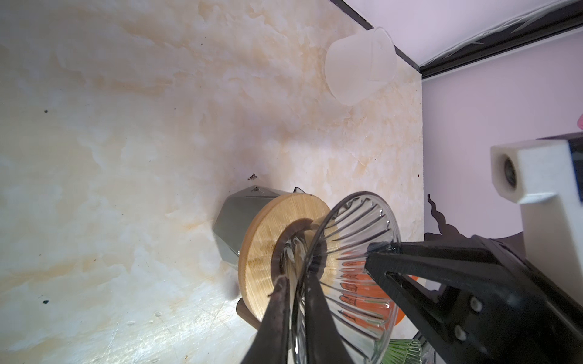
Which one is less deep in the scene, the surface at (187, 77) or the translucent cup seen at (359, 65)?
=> The surface at (187, 77).
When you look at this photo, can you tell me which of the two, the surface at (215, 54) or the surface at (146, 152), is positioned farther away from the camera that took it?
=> The surface at (215, 54).
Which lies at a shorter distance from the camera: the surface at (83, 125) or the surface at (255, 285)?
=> The surface at (255, 285).
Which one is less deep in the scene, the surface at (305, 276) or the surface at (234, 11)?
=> The surface at (305, 276).
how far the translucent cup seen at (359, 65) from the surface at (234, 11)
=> 18.0 cm.
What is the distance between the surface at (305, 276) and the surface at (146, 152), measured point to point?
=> 18.6 cm.
